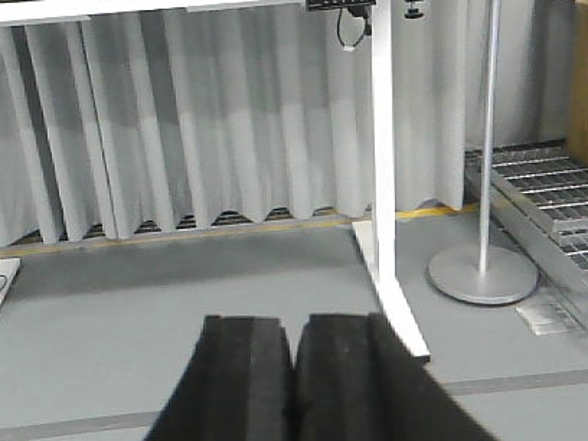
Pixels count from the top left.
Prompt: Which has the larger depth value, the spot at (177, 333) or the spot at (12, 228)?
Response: It would be the spot at (12, 228).

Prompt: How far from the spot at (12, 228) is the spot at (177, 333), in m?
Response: About 0.76 m, straight-line.

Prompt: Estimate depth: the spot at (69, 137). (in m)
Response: Close to 2.06 m.

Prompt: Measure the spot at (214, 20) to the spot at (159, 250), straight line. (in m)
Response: Roughly 0.70 m in a straight line.

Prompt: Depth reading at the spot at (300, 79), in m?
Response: 2.04 m or so.

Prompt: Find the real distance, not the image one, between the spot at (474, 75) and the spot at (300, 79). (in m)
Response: It's about 0.55 m.

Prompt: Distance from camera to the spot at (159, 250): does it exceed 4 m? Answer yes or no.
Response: no

